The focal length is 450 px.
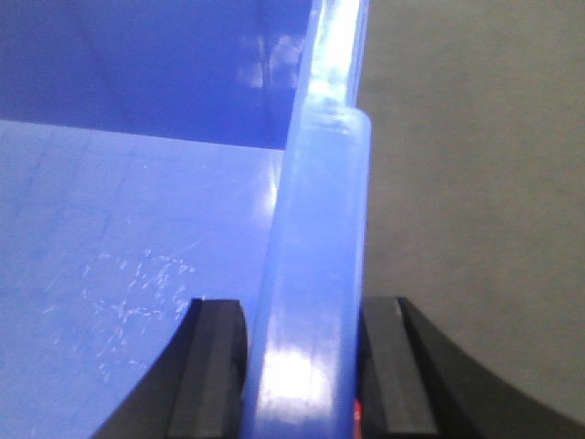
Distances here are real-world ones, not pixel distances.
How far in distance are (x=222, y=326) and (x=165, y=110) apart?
225mm

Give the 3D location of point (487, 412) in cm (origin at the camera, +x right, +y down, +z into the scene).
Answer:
(3.0, 3.2, 7.0)

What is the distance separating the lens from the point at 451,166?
24.24 inches

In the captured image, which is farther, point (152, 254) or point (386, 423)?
point (152, 254)

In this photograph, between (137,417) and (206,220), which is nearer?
(137,417)

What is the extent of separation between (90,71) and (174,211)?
97mm

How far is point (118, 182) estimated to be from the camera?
309mm

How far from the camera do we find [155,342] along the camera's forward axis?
0.263 metres

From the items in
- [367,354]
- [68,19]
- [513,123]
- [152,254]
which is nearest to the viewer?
[367,354]

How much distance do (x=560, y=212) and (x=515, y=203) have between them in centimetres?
5.4

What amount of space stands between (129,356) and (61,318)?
0.159 feet

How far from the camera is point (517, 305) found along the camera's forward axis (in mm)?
490

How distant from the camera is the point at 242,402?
0.315 ft

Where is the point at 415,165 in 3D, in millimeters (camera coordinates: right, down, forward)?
(168, -52, 616)

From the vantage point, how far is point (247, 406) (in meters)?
0.094

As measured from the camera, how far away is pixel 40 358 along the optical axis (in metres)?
0.261

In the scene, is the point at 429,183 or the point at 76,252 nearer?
the point at 76,252

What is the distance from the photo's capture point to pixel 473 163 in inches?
24.44

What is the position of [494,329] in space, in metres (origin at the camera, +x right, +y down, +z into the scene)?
(0.211, 0.130, 0.473)

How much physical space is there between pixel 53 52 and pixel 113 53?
0.034 metres

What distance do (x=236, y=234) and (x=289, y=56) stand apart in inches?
4.55

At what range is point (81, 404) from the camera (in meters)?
0.251

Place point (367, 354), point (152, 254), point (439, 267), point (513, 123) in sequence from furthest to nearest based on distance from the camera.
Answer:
point (513, 123) → point (439, 267) → point (152, 254) → point (367, 354)
